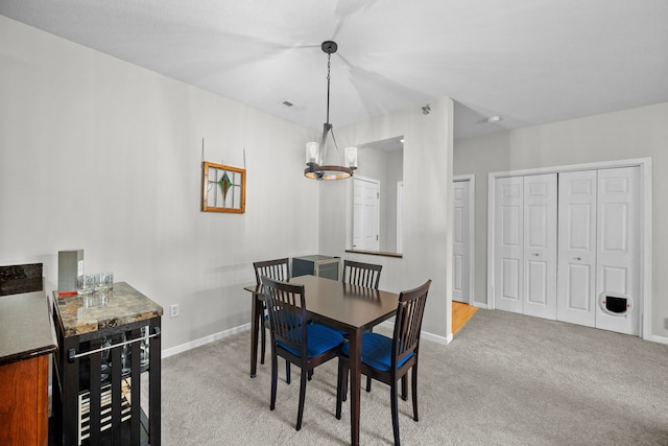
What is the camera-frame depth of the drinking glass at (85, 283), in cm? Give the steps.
Edge pixels: (85, 274), (85, 294)
True size across the view: about 13.1 cm
Apparent size = 294 - 274 = 20 px
Focal length: about 290 px
Depth = focal length * true size / apparent size = 290 * 13.1 / 20 = 189.9 cm
